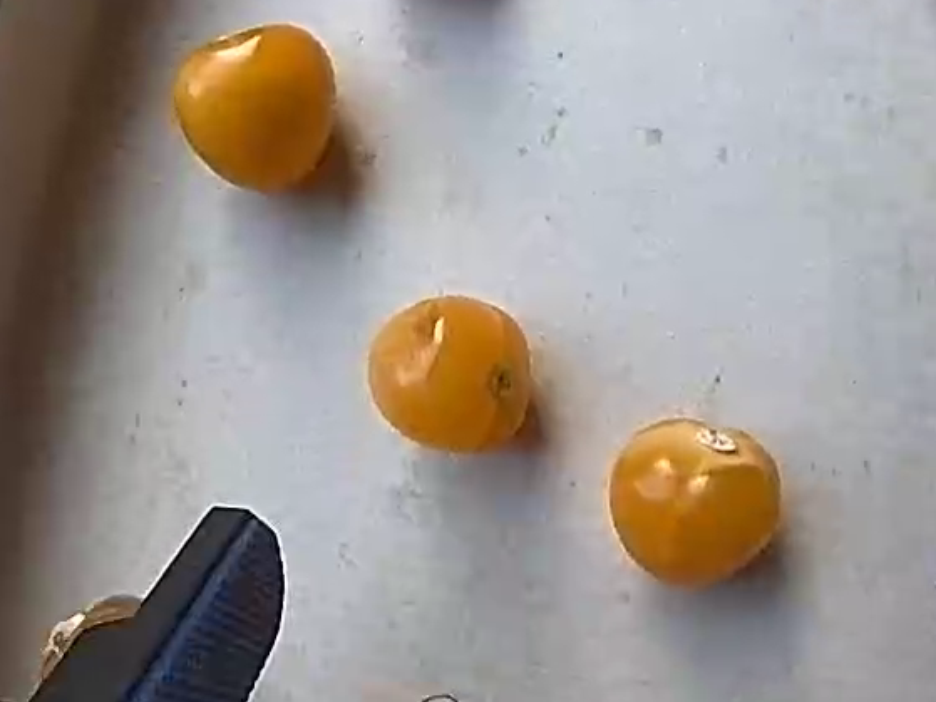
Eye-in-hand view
Input: In a pixel editor, which arrow, left or right, would you hold to drag a marker placed on the yellow cherry tomato located at (690, 488) over to the yellow fruit located at (253, 94)?
Output: Left.
Input: Compared with the yellow fruit located at (253, 94), does the yellow cherry tomato located at (690, 488) have more room between it and the photo's top edge?
Output: Yes.
Input: Would a person facing the camera see the yellow cherry tomato located at (690, 488) to the right of the yellow fruit located at (253, 94)?
Output: No.
